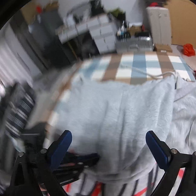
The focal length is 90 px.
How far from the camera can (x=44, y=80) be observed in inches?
82.03

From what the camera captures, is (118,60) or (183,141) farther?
(118,60)

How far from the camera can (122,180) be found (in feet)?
0.438

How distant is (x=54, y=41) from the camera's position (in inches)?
55.06

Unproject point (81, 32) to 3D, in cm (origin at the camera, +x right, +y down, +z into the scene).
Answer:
(-28.7, -101.9, 119.2)

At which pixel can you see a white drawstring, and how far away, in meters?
[159, 75], 0.268 meters

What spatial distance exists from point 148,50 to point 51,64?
81.47 inches

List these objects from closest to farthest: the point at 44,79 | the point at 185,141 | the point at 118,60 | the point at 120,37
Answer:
the point at 185,141 < the point at 118,60 < the point at 120,37 < the point at 44,79

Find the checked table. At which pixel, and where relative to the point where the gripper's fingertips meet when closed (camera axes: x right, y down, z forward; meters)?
(138, 66), offset (0.148, -0.181, 0.225)

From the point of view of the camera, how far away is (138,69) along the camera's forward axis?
1.103 ft

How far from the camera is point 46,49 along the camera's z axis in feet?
5.426

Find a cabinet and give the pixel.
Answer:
(159,24)

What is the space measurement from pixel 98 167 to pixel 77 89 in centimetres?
29.6

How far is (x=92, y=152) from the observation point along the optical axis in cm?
19.4

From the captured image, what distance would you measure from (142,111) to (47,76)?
8.170 ft

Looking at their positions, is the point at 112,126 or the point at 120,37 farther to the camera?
the point at 120,37

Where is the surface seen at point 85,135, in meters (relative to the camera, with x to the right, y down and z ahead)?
(-0.035, 0.099, 0.234)

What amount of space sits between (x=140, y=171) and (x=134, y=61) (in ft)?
1.378

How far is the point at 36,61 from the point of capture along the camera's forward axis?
80.64 inches

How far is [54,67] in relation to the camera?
2059mm
